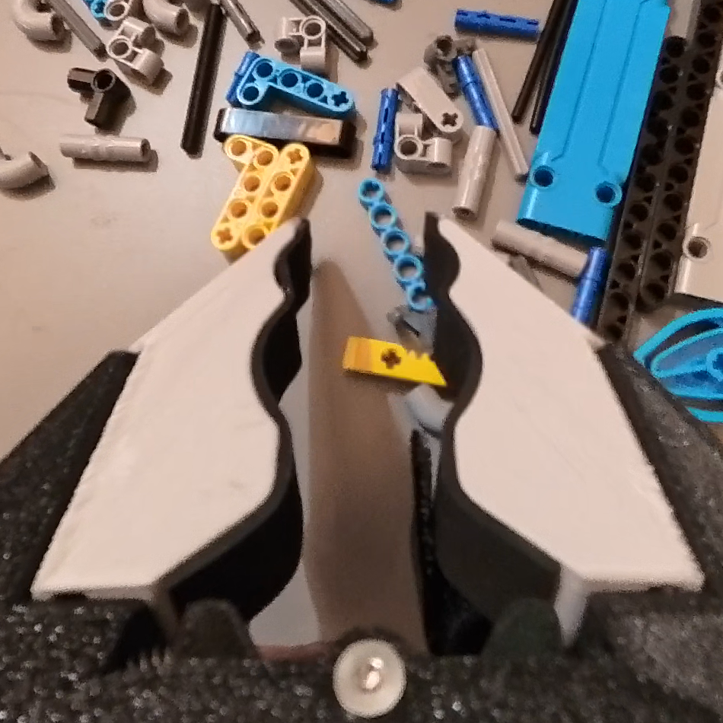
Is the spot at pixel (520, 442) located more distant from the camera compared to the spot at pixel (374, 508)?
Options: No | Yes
No
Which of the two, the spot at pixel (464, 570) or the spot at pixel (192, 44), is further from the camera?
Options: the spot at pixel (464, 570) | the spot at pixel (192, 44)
the spot at pixel (192, 44)
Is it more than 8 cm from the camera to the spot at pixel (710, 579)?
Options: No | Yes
No
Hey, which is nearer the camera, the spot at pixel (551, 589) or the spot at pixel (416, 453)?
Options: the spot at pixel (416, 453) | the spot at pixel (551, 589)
the spot at pixel (551, 589)
